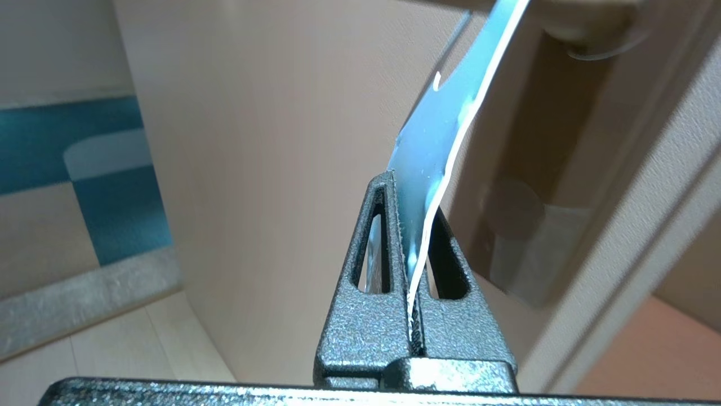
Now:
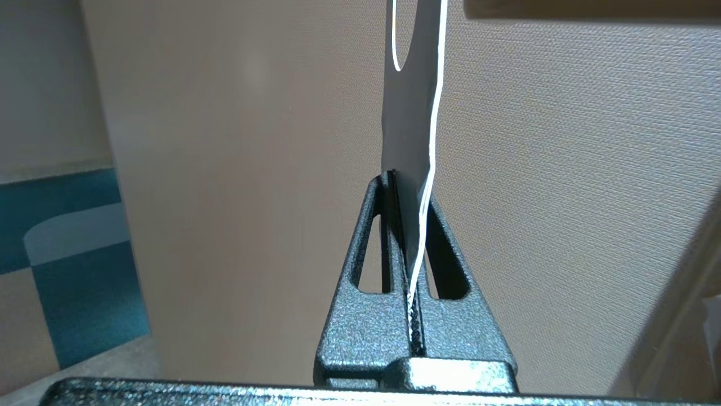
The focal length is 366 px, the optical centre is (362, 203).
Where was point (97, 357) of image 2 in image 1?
[129, 260]
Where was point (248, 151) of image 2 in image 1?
[231, 76]
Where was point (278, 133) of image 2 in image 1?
[250, 61]
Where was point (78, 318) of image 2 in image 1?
[112, 228]
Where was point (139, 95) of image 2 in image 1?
[149, 21]
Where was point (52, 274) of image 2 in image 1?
[90, 188]
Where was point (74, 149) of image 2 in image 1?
[103, 73]
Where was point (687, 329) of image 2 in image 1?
[467, 202]
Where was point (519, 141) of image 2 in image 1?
[392, 71]
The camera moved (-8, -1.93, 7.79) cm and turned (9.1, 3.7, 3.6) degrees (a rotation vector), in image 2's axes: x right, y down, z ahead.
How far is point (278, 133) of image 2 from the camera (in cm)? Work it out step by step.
Same point in image 1: (250, 61)
Lens distortion: small
With the camera's turn undone = (250, 61) rotated by (-9.1, -3.7, -3.6) degrees = (223, 130)
Shift in x = 223 − 278 = -55 px
Pixels from centre = 223 − 362 = -139 px
Depth = (focal length × move right − pixels from centre × move ahead) ÷ shift = (366 × (-8) − (-139) × 7.79) ÷ (-55) = (-2928 − (-1082.81)) ÷ (-55) = -1845.19 ÷ (-55) = 33.5 cm
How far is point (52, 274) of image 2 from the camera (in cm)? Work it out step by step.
Same point in image 1: (90, 188)
Lens distortion: small
With the camera's turn undone = (90, 188) rotated by (-9.1, -3.7, -3.6) degrees = (50, 266)
Shift in y = 266 − 274 = -8 px, too small to triangulate
Depth by eye ≈ 155.2 cm
